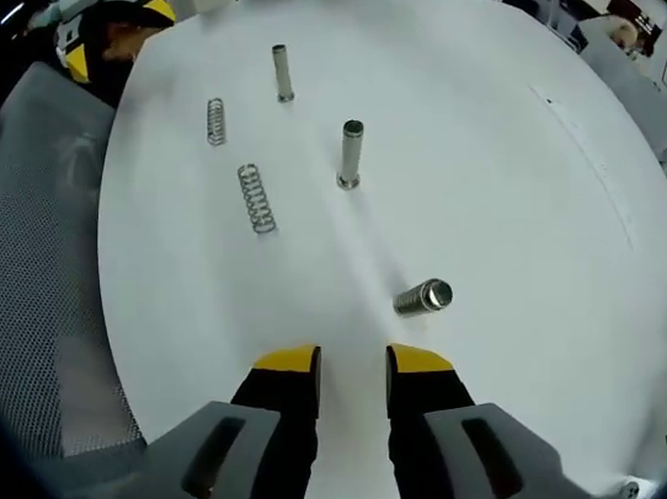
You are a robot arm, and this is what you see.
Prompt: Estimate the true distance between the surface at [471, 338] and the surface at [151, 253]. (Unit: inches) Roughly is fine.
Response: About 9 inches, straight-line.

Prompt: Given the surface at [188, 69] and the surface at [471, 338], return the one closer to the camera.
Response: Going with the surface at [471, 338].

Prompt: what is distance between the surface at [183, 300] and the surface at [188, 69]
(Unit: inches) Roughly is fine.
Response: Best guess: 12 inches.

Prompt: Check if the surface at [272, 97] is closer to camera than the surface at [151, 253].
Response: No.

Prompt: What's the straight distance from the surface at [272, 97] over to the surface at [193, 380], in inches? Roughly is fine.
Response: My estimate is 10 inches.

